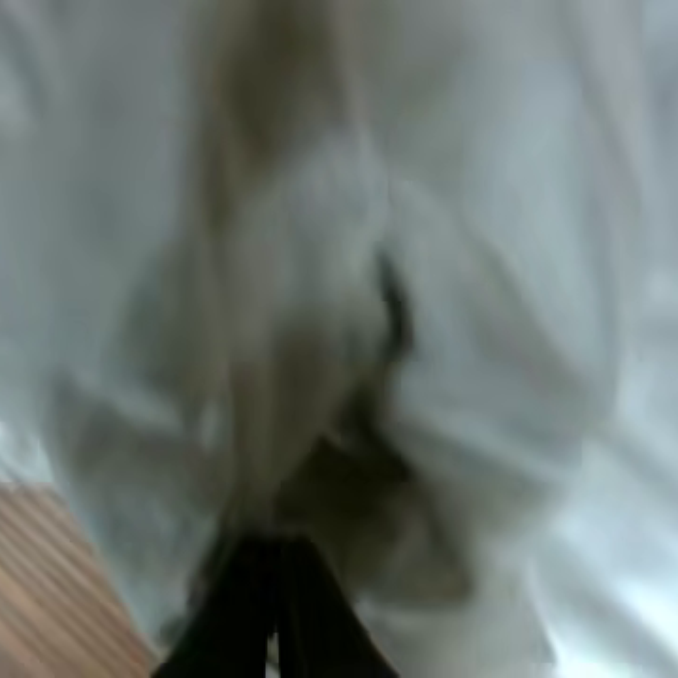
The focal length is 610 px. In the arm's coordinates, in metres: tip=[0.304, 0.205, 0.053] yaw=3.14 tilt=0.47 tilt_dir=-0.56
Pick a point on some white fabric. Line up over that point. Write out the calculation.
White fabric: at (119, 228)
Where the gripper would land: (382, 428)
Error right in the image ≈ -0.075 m
Error up in the image ≈ 0.049 m
Image right, in the arm's axes = (cos(yaw), sin(yaw)) = (cos(3.14), sin(3.14)) = (-1.000, 0.002)
Image up, in the arm's axes = (-sin(yaw), cos(yaw)) = (-0.002, -1.000)
Move = error right * image right + error up * image up = -0.075 * (-1.000, 0.002) + 0.049 * (-0.002, -1.000) = (0.075, -0.049) m
Target = tip + move = (0.304, 0.205) + (0.075, -0.049) = (0.379, 0.156) m
Length of the move = sqrt(0.075^2 + (-0.049)^2) = 0.090 m
Lined up before moving (within 0.02 m)? 0.090 >= 0.02, so no
